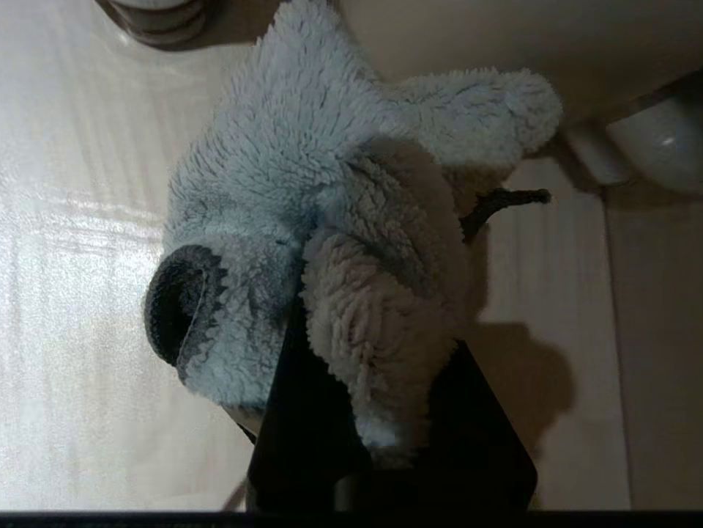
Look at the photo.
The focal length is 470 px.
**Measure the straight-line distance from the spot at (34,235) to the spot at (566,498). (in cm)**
Approx. 32.1 cm.

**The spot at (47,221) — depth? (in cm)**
Approx. 22.2 cm.

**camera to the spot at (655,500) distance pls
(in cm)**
Approx. 25.6 cm.

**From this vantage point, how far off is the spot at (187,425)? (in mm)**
Approx. 234 mm.

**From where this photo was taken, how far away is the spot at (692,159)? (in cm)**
Approx. 17.6 cm.

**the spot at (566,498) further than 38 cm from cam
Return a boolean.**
False

